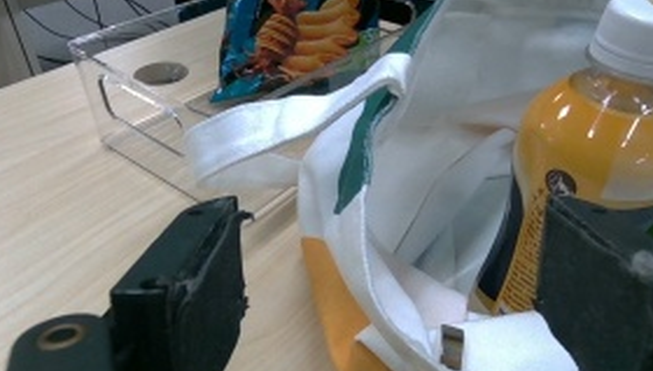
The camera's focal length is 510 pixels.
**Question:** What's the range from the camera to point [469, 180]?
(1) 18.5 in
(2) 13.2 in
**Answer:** 2

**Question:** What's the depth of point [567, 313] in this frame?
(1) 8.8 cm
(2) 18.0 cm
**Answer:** 1

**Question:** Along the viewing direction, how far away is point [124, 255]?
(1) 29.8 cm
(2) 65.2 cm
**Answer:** 1

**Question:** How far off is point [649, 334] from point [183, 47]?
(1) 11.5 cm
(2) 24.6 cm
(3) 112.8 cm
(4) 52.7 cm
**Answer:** 4

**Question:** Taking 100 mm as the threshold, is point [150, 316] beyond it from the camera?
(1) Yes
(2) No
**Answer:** 2

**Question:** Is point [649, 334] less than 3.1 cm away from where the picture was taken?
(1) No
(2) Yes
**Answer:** 1

